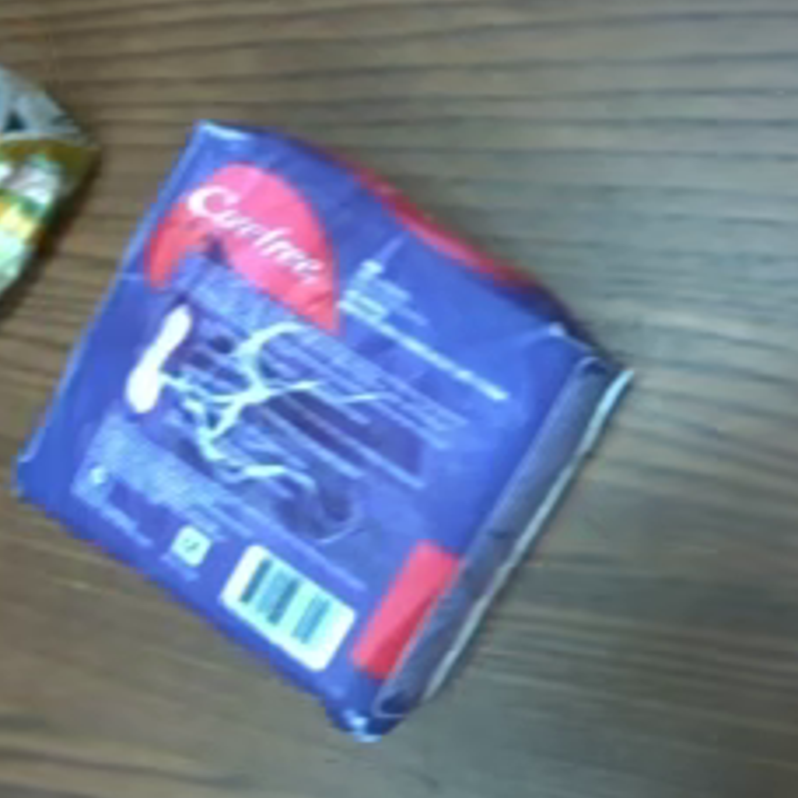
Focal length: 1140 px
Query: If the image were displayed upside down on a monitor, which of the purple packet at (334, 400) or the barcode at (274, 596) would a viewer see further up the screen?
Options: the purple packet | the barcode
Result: the barcode
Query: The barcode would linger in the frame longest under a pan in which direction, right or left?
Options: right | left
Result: left
